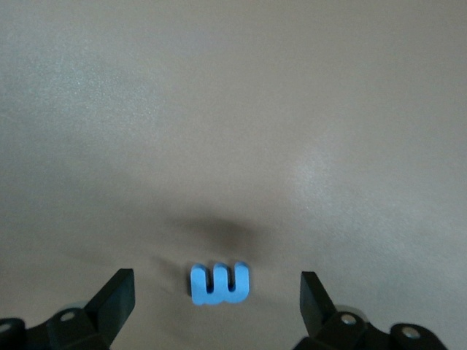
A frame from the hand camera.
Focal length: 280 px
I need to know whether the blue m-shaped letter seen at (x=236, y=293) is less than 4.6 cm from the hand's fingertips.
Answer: yes
